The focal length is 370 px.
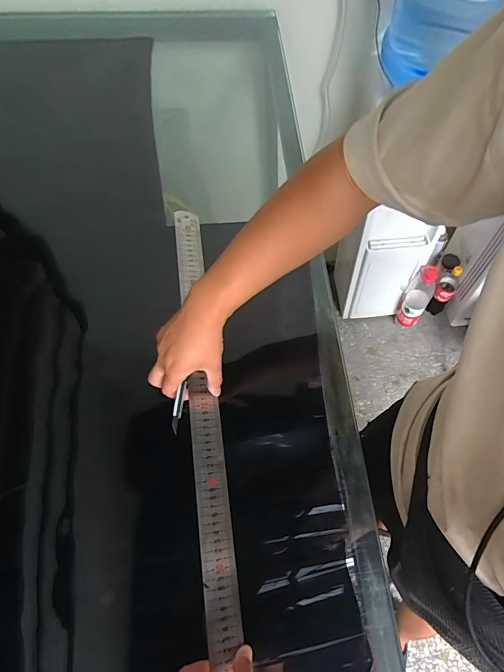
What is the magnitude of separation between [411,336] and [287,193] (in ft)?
3.978

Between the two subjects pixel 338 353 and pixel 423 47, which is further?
pixel 423 47

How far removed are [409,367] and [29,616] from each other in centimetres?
138.4

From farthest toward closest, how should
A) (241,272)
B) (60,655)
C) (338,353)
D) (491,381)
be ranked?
(60,655)
(338,353)
(241,272)
(491,381)

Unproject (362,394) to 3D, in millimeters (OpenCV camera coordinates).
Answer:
(424, 237, 1346)

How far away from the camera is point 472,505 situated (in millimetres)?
303

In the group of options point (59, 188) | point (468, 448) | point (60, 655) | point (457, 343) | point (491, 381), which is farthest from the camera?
point (457, 343)

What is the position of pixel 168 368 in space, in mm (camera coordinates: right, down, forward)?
(-95, 46, 459)

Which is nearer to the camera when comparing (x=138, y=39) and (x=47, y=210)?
(x=138, y=39)

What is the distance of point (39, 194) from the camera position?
1.254 m

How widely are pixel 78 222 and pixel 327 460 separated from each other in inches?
43.13

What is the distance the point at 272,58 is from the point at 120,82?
0.352m

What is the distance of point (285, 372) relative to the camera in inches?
26.78

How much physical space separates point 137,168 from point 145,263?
1.256ft

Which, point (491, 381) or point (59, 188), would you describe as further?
point (59, 188)

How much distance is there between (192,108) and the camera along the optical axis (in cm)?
98.8

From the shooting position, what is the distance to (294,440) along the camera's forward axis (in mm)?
1026

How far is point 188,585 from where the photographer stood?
2.778 ft

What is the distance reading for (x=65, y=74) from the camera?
961mm

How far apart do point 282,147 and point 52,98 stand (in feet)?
1.734

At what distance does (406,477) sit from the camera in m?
0.425

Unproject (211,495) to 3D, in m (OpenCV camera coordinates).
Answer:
(-0.047, 0.199, 0.435)

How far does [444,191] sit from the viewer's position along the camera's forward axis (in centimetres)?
31.8
